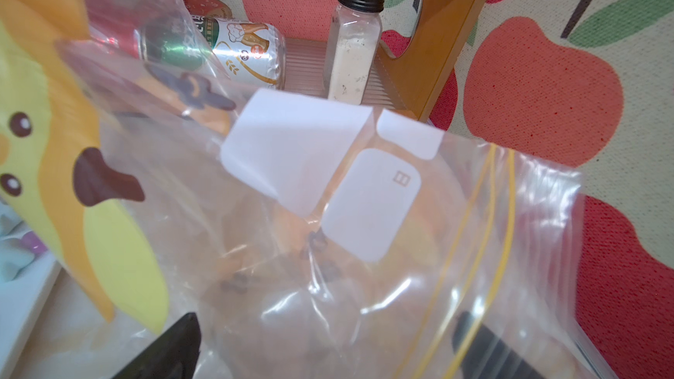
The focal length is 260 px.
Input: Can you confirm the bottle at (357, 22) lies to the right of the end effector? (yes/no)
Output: Yes.
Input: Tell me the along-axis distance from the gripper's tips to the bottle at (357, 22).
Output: The bottle at (357, 22): 20.9 centimetres.
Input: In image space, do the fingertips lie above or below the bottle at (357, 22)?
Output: The fingertips appear below the bottle at (357, 22) in the shot.
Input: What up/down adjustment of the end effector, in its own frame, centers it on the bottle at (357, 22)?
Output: The gripper should go 10.2 centimetres up.
